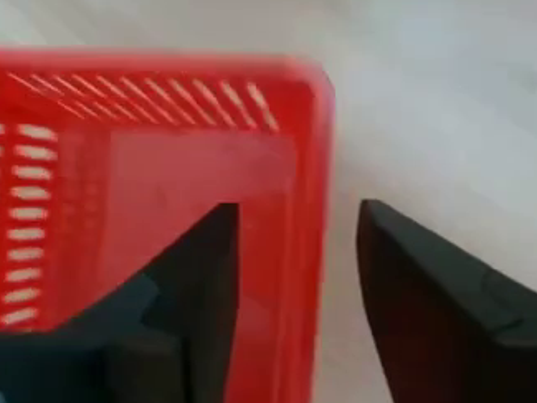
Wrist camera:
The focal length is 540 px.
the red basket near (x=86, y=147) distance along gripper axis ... 102 millimeters
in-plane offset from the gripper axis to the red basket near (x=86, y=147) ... Left: 74 millimeters / down: 25 millimeters
